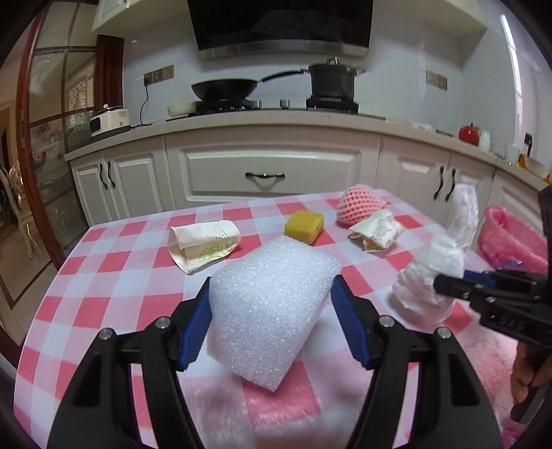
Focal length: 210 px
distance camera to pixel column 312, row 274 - 12.5 centimetres
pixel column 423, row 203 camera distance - 64.7 centimetres
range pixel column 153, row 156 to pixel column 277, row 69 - 80.3 centimetres
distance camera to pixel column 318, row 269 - 12.9 centimetres
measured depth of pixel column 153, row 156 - 68.6 centimetres
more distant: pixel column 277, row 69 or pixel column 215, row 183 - Pixel column 277, row 69
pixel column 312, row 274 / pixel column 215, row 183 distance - 66.5 centimetres
